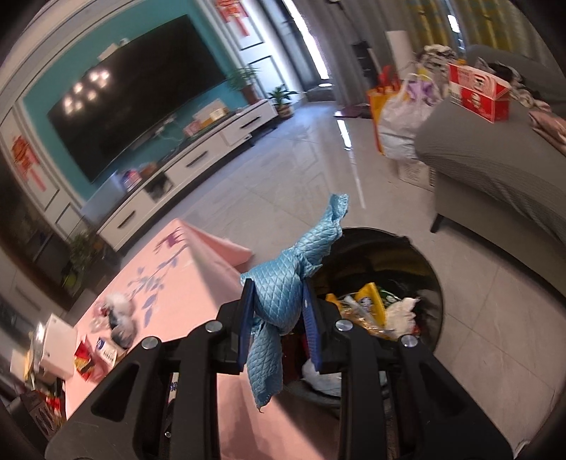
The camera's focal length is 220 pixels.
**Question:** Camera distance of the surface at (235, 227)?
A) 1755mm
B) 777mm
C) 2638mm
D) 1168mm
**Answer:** D)

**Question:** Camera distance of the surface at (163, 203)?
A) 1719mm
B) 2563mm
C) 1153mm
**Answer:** A)

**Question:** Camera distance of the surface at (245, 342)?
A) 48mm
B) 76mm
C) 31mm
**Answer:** B)

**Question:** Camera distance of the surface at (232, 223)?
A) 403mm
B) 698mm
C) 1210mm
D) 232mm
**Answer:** C)

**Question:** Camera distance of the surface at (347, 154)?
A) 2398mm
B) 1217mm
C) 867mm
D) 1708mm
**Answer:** B)

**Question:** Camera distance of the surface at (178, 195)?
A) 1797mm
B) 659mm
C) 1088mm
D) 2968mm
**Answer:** A)

